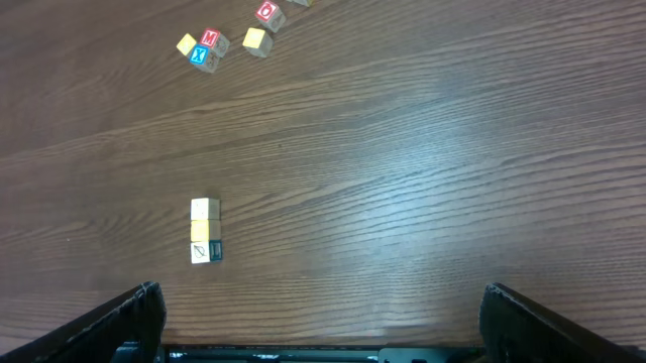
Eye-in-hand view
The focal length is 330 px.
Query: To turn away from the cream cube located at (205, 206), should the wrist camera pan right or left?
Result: right
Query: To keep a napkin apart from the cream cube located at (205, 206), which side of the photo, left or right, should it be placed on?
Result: right
